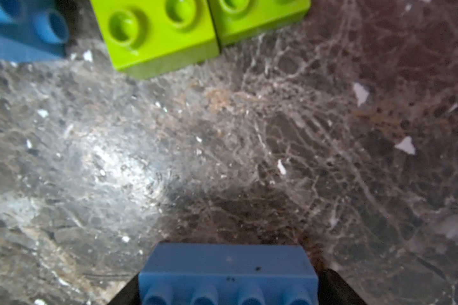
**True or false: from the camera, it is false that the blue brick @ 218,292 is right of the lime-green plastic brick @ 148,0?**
false

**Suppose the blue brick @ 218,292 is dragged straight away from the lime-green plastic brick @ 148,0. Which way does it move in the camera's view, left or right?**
right

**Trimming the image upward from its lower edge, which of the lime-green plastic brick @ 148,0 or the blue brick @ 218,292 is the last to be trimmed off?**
the lime-green plastic brick

